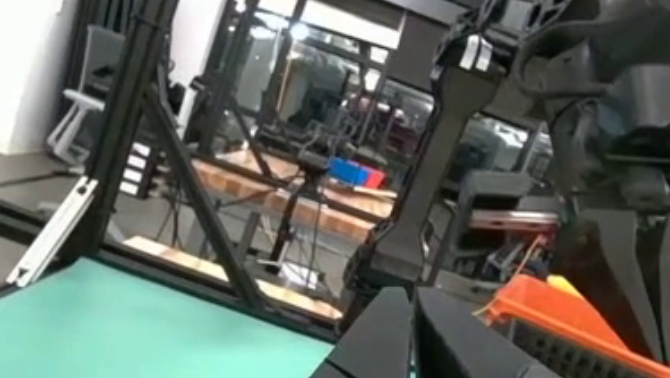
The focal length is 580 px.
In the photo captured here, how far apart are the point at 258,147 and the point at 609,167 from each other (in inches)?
77.29

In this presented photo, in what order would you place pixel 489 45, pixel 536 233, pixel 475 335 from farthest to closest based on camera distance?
pixel 489 45, pixel 536 233, pixel 475 335

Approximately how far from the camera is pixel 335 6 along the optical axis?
432.5 centimetres

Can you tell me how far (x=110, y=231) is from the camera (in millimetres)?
771

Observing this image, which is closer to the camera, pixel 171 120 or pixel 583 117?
pixel 583 117

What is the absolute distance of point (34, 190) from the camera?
349.4cm

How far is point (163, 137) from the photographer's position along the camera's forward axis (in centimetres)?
71.8

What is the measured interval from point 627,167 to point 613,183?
0.01 meters

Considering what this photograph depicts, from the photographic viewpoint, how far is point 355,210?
185.7cm

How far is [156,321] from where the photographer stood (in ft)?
2.04

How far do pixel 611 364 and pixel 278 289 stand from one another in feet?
1.95

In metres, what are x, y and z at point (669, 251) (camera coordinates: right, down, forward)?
(0.167, 0.031, 0.278)

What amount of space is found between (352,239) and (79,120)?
197.0 centimetres

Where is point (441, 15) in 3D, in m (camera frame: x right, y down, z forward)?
(0.806, -1.303, 4.386)

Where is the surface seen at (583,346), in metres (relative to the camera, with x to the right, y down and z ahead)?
(0.119, 0.075, 0.268)

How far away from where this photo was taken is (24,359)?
1.561 ft

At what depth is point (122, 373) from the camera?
0.50 m

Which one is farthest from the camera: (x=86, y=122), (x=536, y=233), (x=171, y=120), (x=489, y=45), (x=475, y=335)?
(x=86, y=122)

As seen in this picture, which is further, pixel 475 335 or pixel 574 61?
pixel 574 61

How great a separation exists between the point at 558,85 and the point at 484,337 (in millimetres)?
318

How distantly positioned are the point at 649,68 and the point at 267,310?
1.828 feet

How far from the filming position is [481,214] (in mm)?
311

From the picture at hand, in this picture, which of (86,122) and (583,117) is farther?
(86,122)
